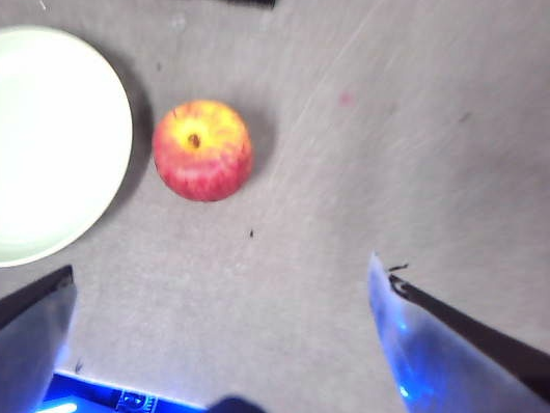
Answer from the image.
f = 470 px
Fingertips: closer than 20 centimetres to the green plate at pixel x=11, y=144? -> No
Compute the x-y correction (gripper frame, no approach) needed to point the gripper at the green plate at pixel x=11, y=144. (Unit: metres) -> Left: 0.181 metres, then down: 0.037 metres
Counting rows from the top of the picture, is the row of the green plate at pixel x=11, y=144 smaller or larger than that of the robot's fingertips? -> Smaller
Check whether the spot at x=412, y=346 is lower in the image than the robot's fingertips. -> Yes
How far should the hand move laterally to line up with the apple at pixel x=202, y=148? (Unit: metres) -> Left: 0.015 metres
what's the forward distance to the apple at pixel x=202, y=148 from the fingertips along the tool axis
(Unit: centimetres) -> Approximately 18.9 centimetres
